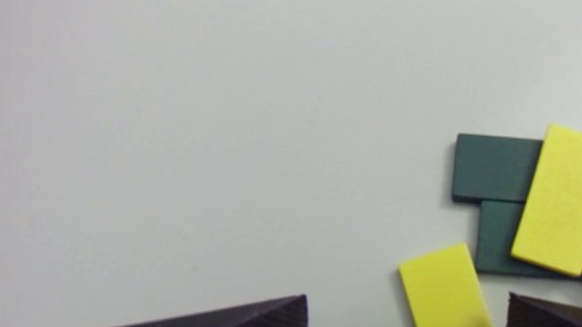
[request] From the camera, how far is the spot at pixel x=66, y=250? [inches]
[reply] The camera is separated from the spot at pixel x=66, y=250 by 7.5 inches.
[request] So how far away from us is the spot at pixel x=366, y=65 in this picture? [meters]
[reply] The z-distance from the camera to the spot at pixel x=366, y=65 is 0.158 meters.
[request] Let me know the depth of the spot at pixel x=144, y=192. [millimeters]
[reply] The spot at pixel x=144, y=192 appears at a camera distance of 180 millimeters.
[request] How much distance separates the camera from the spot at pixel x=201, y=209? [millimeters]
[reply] From the viewpoint of this photo, the spot at pixel x=201, y=209 is 166 millimeters away.
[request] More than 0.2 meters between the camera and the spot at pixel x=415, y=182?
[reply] No.
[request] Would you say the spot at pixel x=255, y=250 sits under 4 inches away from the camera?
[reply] No.
